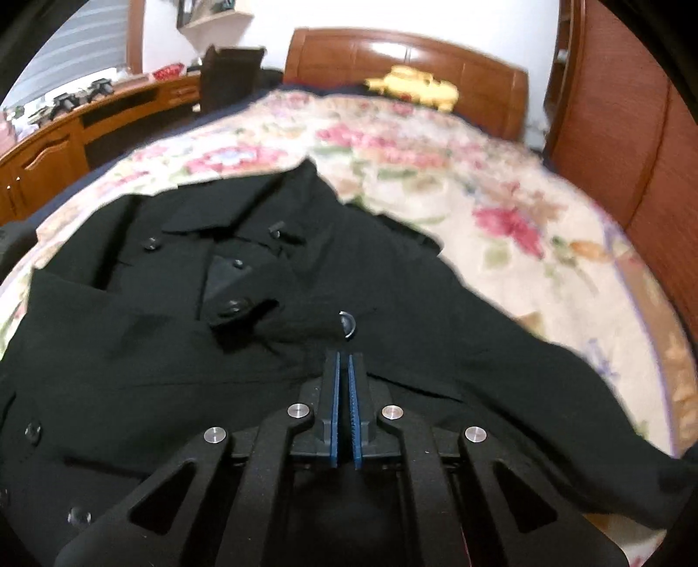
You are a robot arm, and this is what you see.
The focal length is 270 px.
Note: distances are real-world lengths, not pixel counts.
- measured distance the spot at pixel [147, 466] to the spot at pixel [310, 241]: 0.225 m
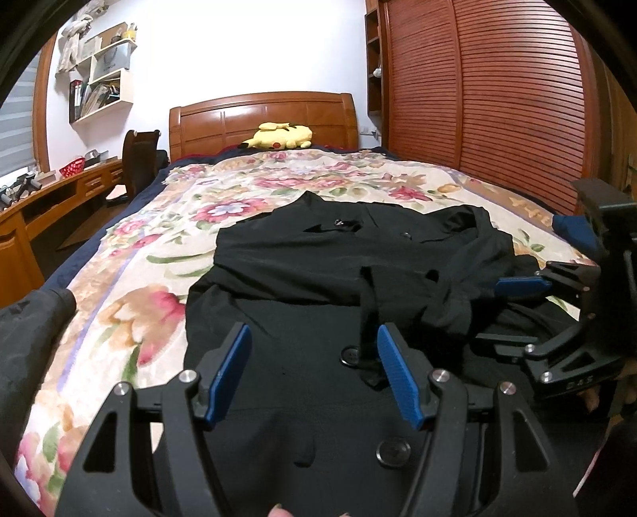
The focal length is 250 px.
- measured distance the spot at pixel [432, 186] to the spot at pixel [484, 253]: 0.602 m
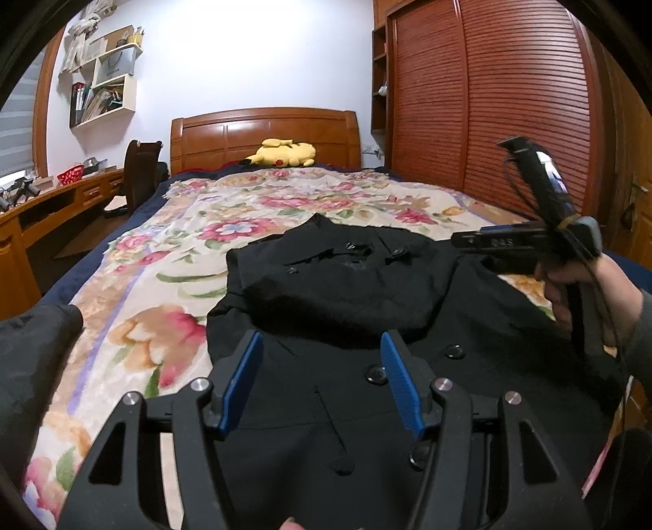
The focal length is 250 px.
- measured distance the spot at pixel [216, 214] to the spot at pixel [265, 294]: 0.602 m
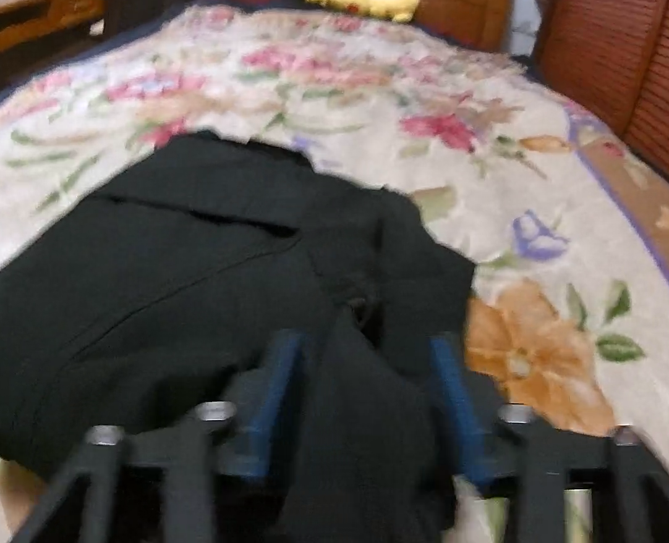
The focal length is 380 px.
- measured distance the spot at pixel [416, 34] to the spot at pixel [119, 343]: 1.472 m
